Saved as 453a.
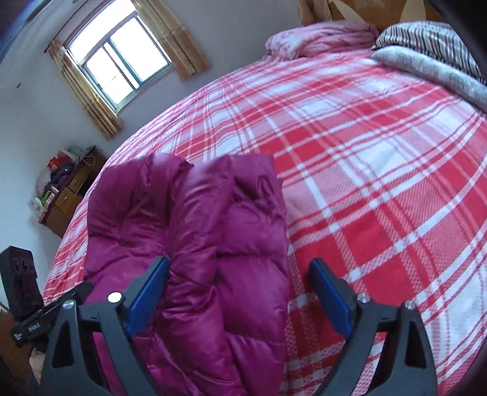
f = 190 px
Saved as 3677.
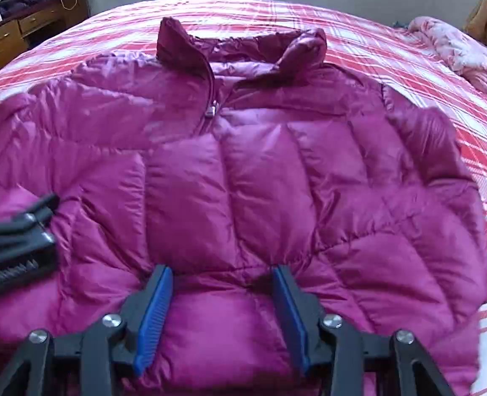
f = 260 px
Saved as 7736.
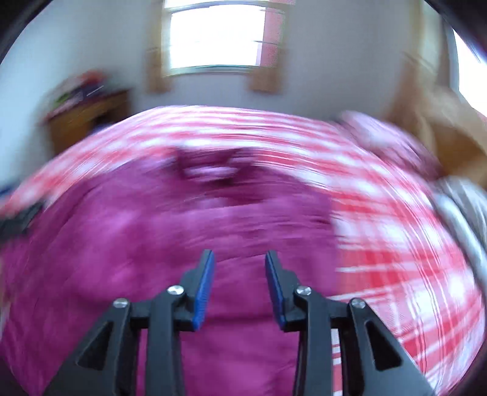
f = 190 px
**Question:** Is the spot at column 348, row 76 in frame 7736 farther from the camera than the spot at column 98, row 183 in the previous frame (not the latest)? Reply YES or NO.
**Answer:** YES

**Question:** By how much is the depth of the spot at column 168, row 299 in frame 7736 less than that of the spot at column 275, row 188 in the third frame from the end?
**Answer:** 65 millimetres

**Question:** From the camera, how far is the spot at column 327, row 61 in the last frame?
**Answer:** Around 1281 millimetres

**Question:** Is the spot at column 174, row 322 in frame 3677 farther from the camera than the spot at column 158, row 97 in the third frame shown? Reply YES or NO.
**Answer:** NO

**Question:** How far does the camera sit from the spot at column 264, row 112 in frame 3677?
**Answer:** Around 194 millimetres

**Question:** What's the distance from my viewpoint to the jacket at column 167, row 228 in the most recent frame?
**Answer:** Around 238 millimetres

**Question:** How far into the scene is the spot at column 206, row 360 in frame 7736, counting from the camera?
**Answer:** Around 125 millimetres

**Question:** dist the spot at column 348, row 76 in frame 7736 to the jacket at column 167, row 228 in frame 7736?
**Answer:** Around 2155 millimetres

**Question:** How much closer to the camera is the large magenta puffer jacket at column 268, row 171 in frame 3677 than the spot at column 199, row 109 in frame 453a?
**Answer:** 408 millimetres

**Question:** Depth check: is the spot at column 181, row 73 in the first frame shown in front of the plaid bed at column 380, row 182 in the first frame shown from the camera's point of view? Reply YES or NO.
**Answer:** NO

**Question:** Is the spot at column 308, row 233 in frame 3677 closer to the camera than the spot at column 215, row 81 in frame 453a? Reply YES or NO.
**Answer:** YES

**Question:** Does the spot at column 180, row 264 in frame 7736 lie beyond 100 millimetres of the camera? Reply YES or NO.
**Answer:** YES

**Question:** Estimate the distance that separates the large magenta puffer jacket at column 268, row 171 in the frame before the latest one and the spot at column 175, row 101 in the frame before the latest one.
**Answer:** Around 114 millimetres

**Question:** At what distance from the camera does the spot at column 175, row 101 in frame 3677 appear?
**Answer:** Around 204 millimetres

